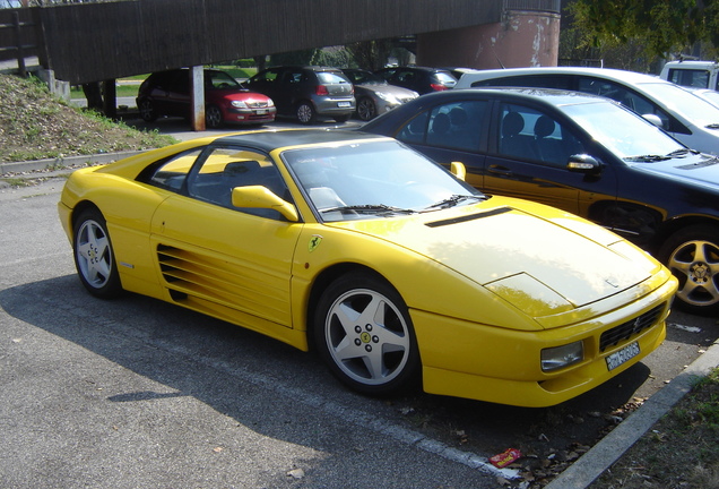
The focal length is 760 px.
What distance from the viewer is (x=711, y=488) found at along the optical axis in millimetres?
3203

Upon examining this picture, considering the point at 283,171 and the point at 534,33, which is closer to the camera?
the point at 283,171

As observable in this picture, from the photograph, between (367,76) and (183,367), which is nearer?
(183,367)

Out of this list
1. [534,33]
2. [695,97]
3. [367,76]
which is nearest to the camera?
[695,97]

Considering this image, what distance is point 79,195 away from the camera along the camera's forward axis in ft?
19.5

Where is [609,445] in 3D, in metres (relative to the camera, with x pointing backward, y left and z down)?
(-3.64, -1.20, 0.96)

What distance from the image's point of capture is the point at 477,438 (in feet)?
12.8

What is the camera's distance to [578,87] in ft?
33.8

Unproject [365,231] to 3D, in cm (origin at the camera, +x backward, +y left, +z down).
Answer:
(-436, -4, -7)

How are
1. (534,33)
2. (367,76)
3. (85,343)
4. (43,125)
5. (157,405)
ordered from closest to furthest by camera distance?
(157,405), (85,343), (43,125), (367,76), (534,33)

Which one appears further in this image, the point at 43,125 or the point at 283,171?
the point at 43,125

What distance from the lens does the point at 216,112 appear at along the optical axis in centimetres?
2014

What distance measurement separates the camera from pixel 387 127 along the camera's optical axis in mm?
7637

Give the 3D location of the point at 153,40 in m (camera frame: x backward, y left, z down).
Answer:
(-17.78, 4.82, -4.77)

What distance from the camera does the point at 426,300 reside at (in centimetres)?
388

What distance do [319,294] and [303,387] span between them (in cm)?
55

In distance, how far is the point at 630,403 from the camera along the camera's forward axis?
4328mm

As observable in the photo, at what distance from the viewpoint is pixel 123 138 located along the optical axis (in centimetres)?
1440

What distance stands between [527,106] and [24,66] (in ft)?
40.4

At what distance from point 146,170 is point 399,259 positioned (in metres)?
2.60

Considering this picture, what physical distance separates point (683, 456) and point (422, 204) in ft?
7.08

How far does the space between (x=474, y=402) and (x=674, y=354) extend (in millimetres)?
1659

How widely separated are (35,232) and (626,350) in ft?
20.9
